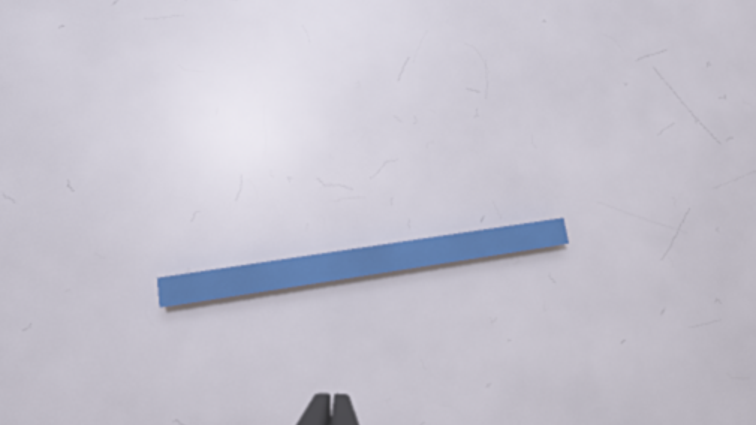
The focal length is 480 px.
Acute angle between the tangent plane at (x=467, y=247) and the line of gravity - 90°
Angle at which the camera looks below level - 80°
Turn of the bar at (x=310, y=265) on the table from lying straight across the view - 9°
